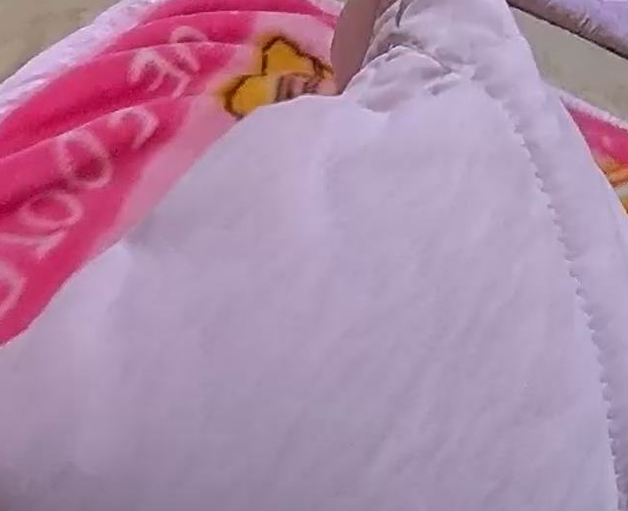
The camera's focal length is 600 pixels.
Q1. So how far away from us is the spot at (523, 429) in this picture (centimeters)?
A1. The camera is 5.9 cm from the spot at (523, 429).

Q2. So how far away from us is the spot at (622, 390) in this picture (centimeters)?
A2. The camera is 6.4 cm from the spot at (622, 390).

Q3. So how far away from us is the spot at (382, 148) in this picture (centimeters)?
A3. The camera is 7.2 cm from the spot at (382, 148).

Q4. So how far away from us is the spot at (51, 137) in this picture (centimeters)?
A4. The camera is 33.7 cm from the spot at (51, 137).

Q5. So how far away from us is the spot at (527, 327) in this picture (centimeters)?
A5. The camera is 6.4 cm from the spot at (527, 327).

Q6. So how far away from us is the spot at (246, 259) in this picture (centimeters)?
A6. The camera is 6.4 cm from the spot at (246, 259).

